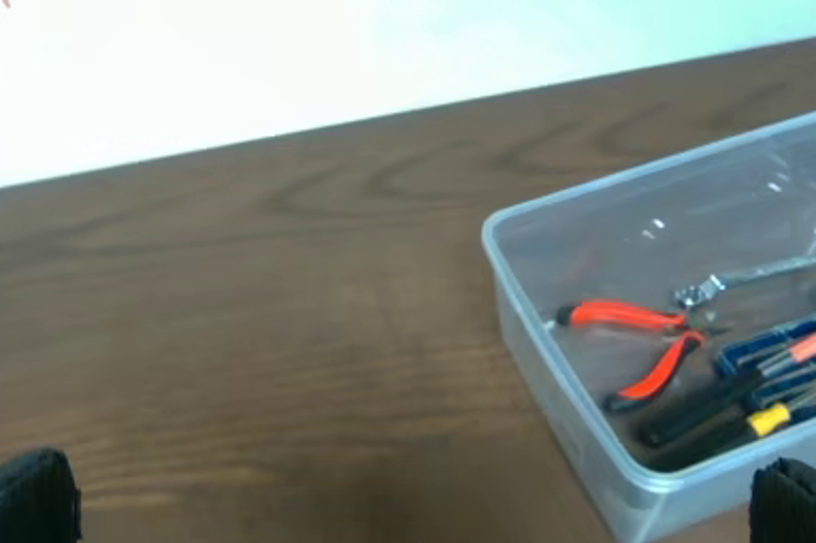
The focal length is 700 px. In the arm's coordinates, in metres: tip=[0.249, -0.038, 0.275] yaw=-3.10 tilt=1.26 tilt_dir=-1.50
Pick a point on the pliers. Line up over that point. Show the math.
Pliers: at (593, 311)
Where the gripper would land: below the image
Gap right in the image ~ 0.096 m
Gap up in the image ~ 0.255 m
Image right, in the arm's axes = (cos(yaw), sin(yaw)) = (cos(-3.10), sin(-3.10)) = (-0.999, -0.042)
Image up, in the arm's axes = (-sin(yaw), cos(yaw)) = (0.042, -0.999)
Move = gap right * image right + gap up * image up = 0.096 * (-0.999, -0.042) + 0.255 * (0.042, -0.999) = (-0.085, -0.259) m
New position = tip + move = (0.249, -0.038) + (-0.085, -0.259) = (0.164, -0.297) m
Distance to move = sqrt((-0.085)**2 + (-0.259)**2) = 0.273 m
Lined up before moving (within 0.02 m)? 0.273 >= 0.02, so no
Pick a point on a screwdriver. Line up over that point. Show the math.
Screwdriver: at (768, 416)
Where the gripper would land: below the image
Gap right in the image ~ 0.172 m
Gap up in the image ~ 0.162 m
Image right, in the arm's axes = (cos(yaw), sin(yaw)) = (cos(-3.10), sin(-3.10)) = (-0.999, -0.042)
Image up, in the arm's axes = (-sin(yaw), cos(yaw)) = (0.042, -0.999)
Move = gap right * image right + gap up * image up = 0.172 * (-0.999, -0.042) + 0.162 * (0.042, -0.999) = (-0.165, -0.169) m
New position = tip + move = (0.249, -0.038) + (-0.165, -0.169) = (0.084, -0.207) m
Distance to move = sqrt((-0.165)**2 + (-0.169)**2) = 0.236 m
Lined up before moving (within 0.02 m)? 0.236 >= 0.02, so no
